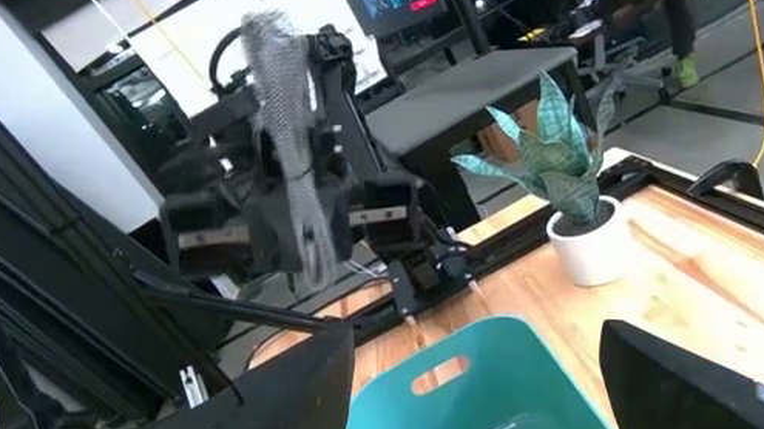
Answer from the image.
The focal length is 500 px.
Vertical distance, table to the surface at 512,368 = 6.9 centimetres
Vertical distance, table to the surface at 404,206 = 25.4 centimetres
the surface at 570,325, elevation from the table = 0.0 centimetres
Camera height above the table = 39.1 centimetres
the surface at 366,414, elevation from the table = 10.8 centimetres
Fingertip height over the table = 32.3 centimetres
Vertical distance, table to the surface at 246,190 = 32.9 centimetres
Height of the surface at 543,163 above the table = 17.8 centimetres
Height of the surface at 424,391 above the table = 7.4 centimetres
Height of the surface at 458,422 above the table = 3.5 centimetres
